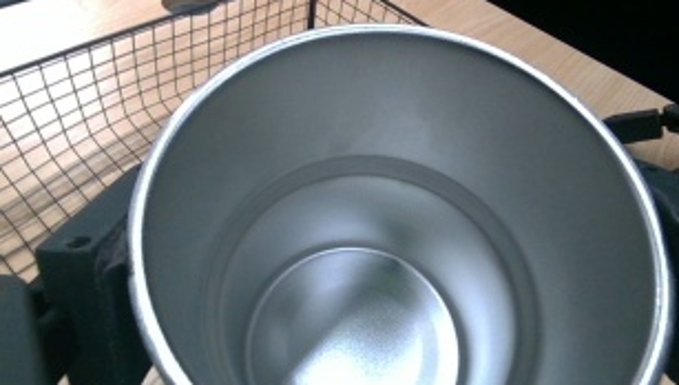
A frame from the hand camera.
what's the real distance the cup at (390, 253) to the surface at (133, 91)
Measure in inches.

12.2 in

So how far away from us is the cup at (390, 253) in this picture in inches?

4.2 in

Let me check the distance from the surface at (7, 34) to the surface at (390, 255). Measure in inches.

16.2 in

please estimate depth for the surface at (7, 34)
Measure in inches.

15.1 in

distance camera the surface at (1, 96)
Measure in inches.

13.5 in

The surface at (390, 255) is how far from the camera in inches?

4.2 in

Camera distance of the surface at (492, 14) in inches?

19.2 in

